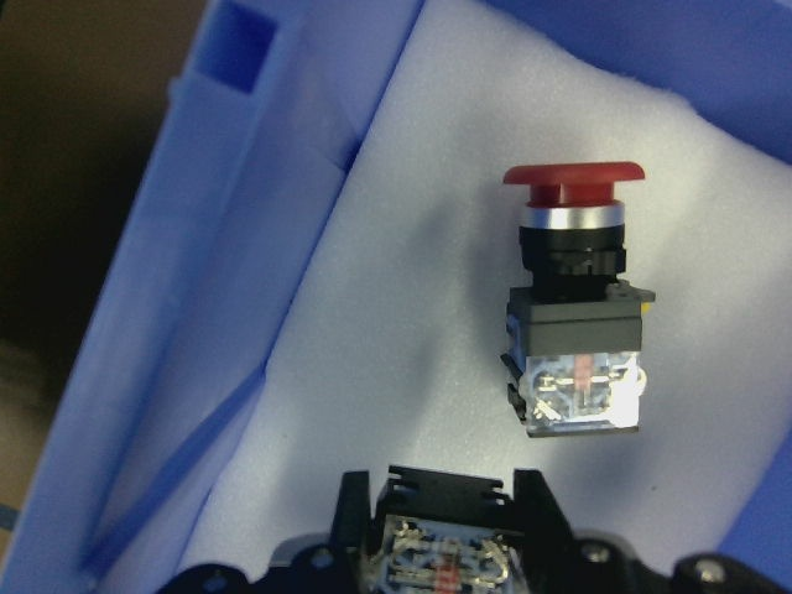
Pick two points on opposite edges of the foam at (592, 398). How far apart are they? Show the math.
True size ≈ 17.9 cm
Opposite edges: (307, 274), (761, 471)
Size in pixels = sqrt((761 - 307)^2 + (471 - 274)^2) = 495 px
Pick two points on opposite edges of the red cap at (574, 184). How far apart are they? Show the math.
True size ≈ 1.2 cm
Opposite edges: (573, 163), (575, 205)
Size in pixels = sqrt((575 - 573)^2 + (205 - 163)^2) = 42 px
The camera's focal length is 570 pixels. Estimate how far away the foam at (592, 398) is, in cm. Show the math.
Distance from the camera = focal length * true size / size in pixels = 570 * 17.9 / 495 = 20.6 cm
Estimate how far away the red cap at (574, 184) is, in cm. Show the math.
Distance from the camera = focal length * true size / size in pixels = 570 * 1.2 / 42 = 16.3 cm
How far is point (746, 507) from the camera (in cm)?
20.8
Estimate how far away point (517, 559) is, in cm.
13.7
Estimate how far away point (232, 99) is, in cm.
7.9
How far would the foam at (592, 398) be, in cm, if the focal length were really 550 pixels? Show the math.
Distance from the camera = focal length * true size / size in pixels = 550 * 17.9 / 495 = 19.9 cm
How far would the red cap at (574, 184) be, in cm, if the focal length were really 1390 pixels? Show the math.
Distance from the camera = focal length * true size / size in pixels = 1390 * 1.2 / 42 = 39.7 cm
